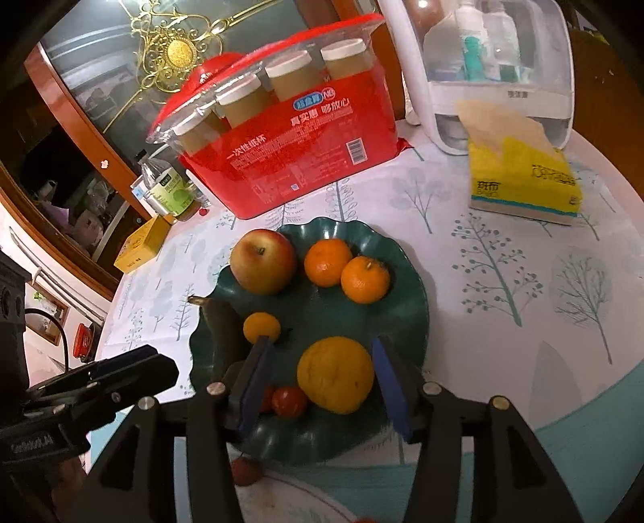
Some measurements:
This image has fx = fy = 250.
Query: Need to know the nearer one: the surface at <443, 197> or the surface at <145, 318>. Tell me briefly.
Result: Going with the surface at <443, 197>.
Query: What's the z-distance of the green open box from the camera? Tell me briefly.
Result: I can't answer that: there isn't a green open box in the photo.
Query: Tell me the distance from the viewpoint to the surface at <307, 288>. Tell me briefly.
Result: That's 24.6 cm.
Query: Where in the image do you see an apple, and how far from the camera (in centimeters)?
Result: <263, 260>, 22.5 cm
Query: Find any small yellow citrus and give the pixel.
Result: <261, 326>
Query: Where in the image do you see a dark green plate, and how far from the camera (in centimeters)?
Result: <406, 322>, 17.9 cm
